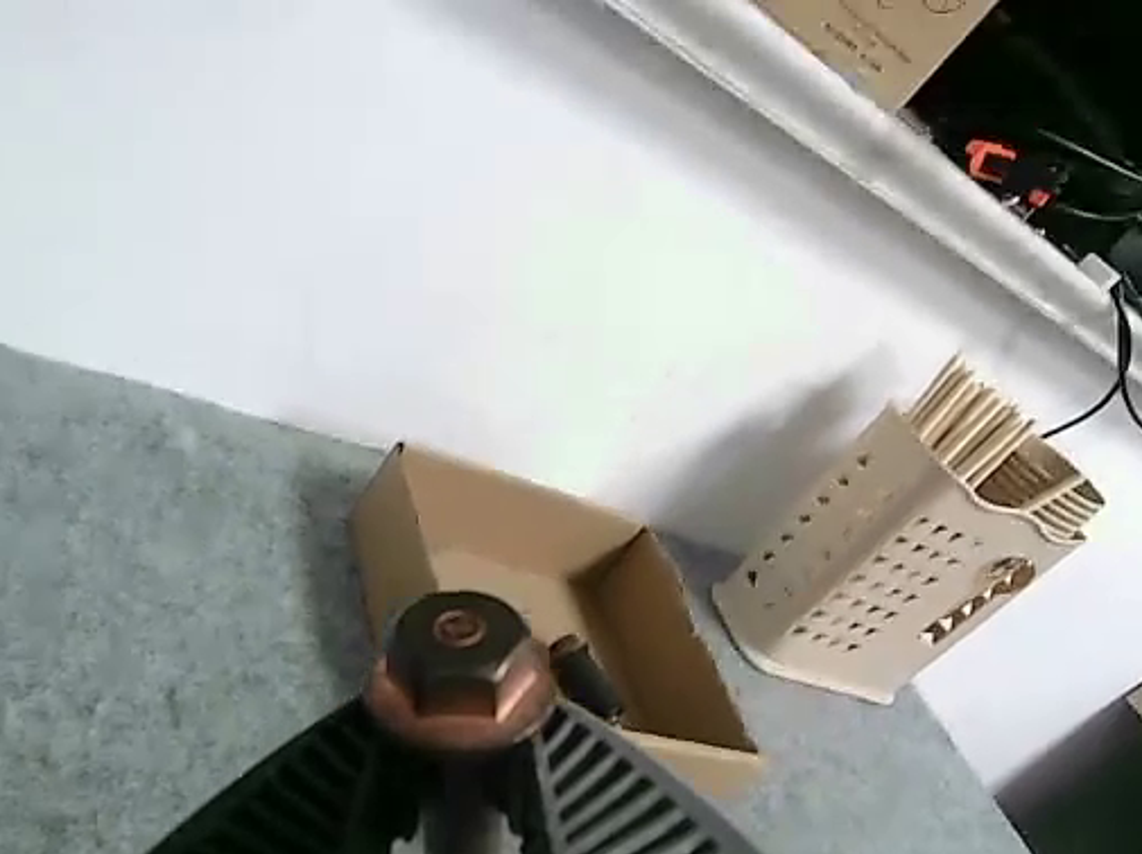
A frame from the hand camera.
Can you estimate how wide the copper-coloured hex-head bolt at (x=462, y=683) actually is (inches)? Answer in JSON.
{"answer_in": 0.8}
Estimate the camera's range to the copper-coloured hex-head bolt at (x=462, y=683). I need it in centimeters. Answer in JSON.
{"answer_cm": 11.3}
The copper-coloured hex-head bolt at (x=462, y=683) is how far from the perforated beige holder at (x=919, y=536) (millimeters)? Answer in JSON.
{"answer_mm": 486}
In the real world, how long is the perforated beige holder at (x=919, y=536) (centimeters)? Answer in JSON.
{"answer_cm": 19.2}
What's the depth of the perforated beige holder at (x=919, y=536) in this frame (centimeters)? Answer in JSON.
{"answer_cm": 54.2}
